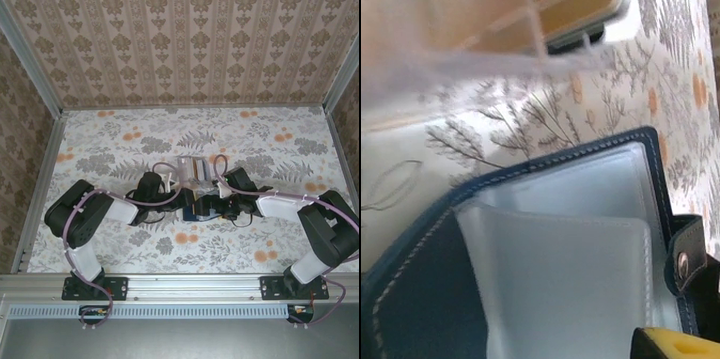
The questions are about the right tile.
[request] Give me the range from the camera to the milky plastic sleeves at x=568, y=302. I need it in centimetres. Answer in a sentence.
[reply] The distance from the camera to the milky plastic sleeves at x=568, y=302 is 10.9 cm.
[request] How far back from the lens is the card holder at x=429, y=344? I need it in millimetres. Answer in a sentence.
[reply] From the lens, the card holder at x=429, y=344 is about 84 mm away.
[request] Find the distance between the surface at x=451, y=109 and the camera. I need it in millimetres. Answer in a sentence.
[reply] From the lens, the surface at x=451, y=109 is about 129 mm away.
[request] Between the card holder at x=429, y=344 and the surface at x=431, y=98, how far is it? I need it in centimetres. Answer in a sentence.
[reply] The vector from the surface at x=431, y=98 to the card holder at x=429, y=344 has a length of 7.0 cm.
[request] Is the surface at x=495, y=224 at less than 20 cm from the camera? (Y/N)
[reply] Y
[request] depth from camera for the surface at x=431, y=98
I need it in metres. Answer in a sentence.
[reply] The distance from the camera to the surface at x=431, y=98 is 0.122 m.
